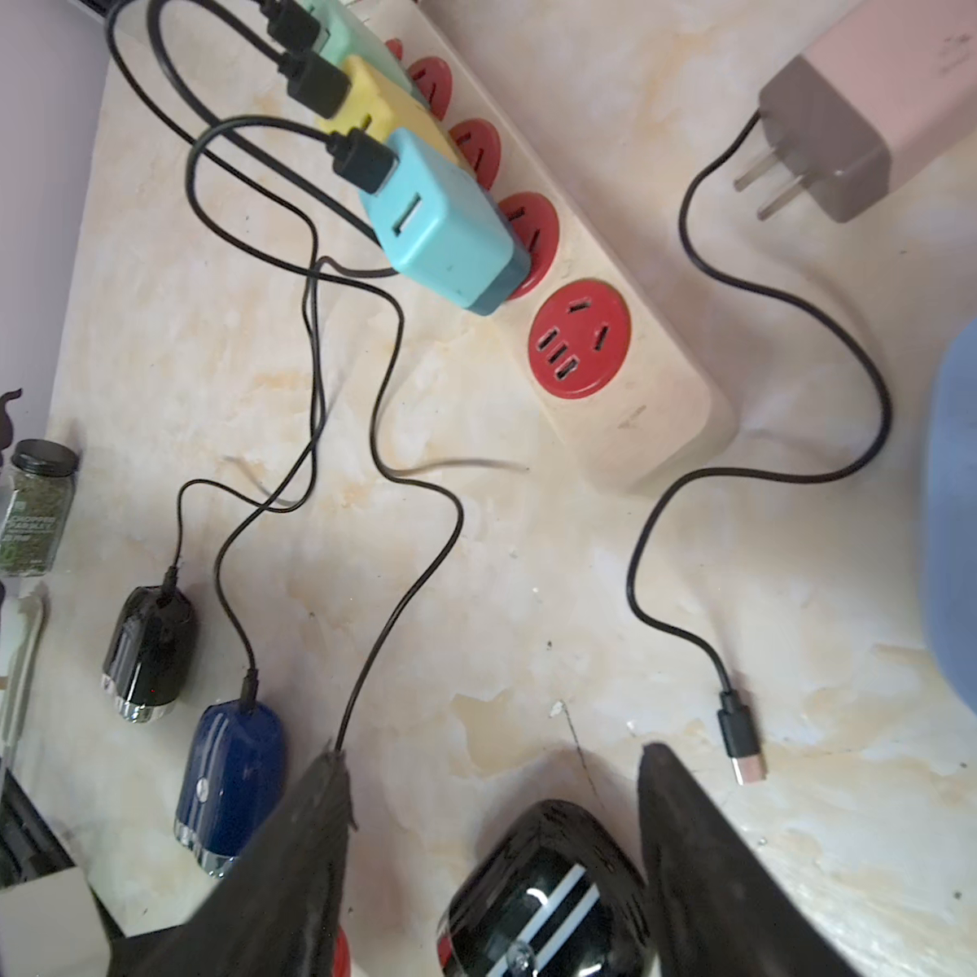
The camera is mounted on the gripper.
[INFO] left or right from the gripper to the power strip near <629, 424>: Right.
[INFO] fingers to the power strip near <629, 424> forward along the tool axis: 4 inches.
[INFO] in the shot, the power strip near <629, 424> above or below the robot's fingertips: Above.
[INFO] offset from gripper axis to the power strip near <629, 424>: Right: 2 inches; up: 1 inch.
